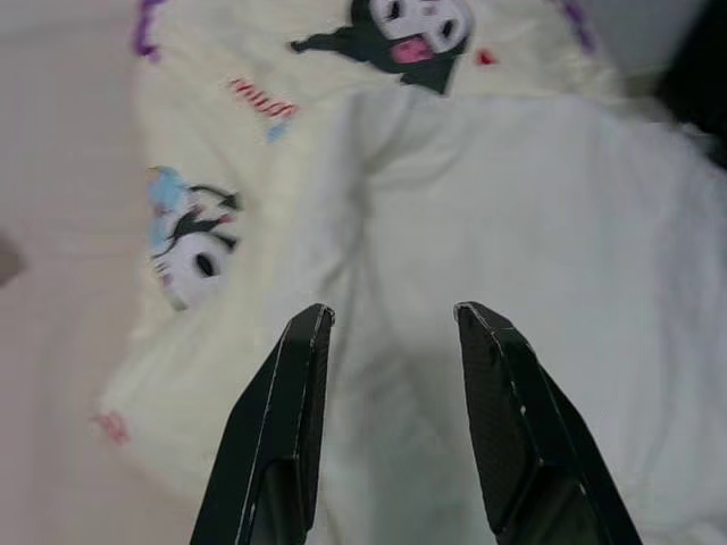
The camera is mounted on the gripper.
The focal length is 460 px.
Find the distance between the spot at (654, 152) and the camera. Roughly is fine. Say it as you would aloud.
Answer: forty-five centimetres
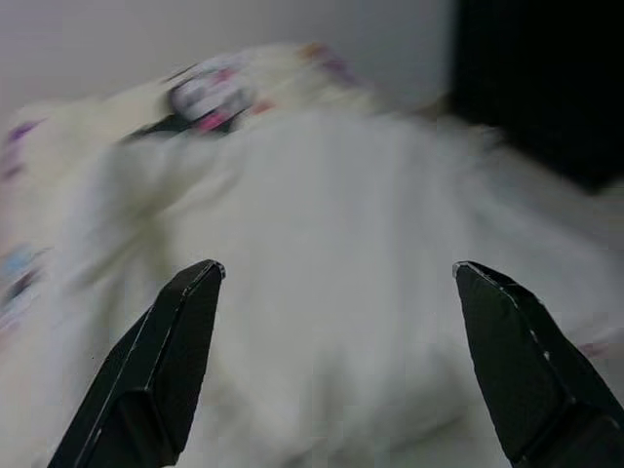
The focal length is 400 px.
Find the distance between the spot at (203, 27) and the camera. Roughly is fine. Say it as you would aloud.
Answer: eighty-one centimetres
